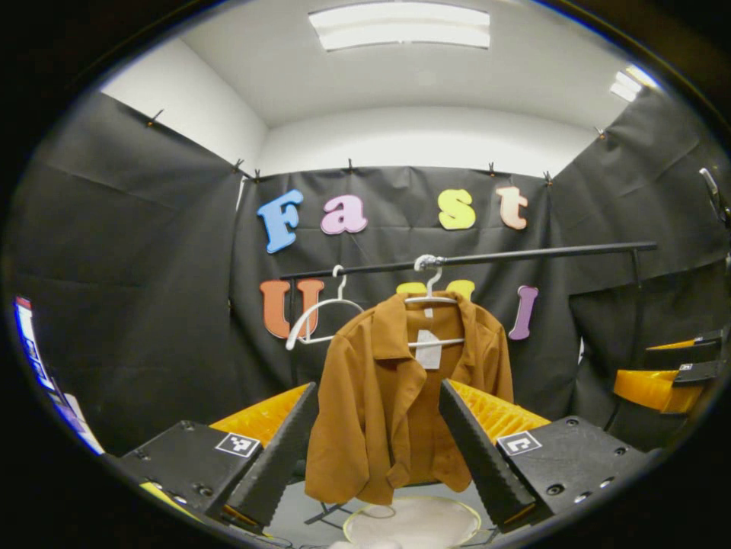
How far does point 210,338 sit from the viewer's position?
2.820ft

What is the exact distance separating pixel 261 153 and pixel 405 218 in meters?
1.611

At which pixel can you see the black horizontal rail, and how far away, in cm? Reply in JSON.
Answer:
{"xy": [504, 257], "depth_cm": 35.3}

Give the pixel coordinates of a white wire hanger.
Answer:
(432, 299)

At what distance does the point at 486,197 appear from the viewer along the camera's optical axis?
99.3cm

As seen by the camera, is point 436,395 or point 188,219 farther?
point 188,219

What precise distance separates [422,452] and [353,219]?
99.2cm

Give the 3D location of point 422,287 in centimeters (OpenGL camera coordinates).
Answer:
(22.7, -5.6, -95.9)

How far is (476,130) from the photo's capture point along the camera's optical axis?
1.411 m

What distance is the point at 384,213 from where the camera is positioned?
1052mm

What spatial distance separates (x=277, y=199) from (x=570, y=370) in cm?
167.3

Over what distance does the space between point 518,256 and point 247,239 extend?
110.5cm

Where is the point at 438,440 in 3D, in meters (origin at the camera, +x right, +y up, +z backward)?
(0.148, -0.410, -0.402)

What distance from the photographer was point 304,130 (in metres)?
1.746

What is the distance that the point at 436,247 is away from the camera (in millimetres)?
987

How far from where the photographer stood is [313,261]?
3.430ft

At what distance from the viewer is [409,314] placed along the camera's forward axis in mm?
435

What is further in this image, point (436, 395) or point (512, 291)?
point (512, 291)

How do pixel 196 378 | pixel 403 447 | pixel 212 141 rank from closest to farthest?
pixel 403 447 → pixel 196 378 → pixel 212 141
